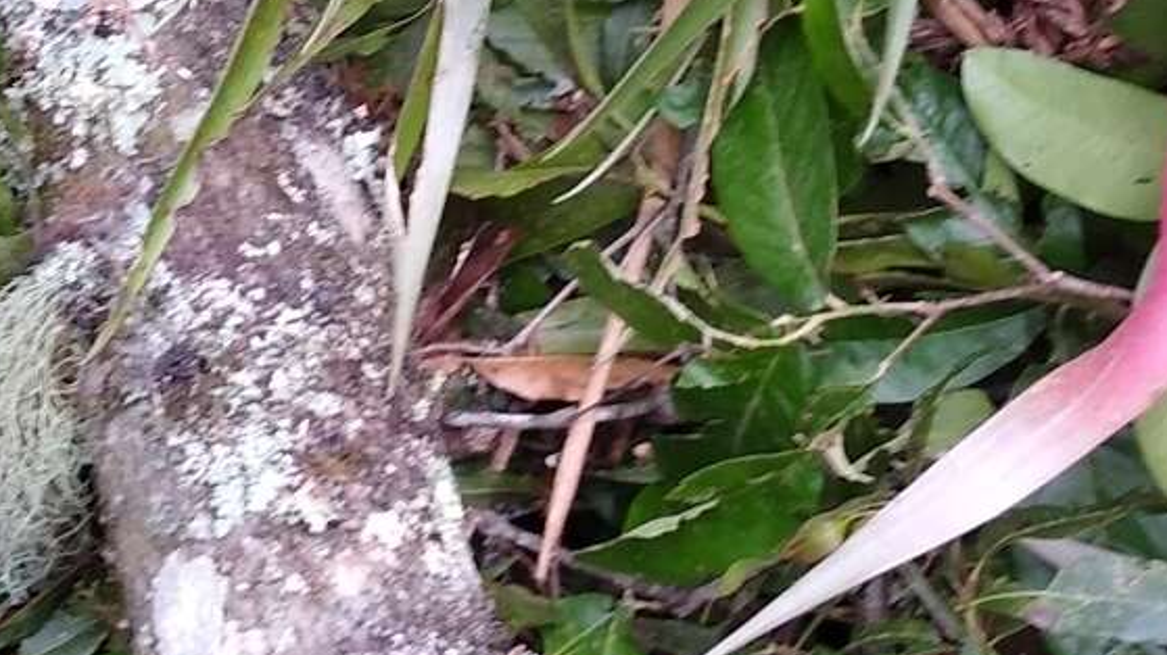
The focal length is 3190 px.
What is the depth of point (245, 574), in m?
0.669
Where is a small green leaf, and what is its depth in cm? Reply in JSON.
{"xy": [781, 174], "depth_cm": 67.8}
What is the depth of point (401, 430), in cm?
68.6
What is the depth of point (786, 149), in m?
0.678
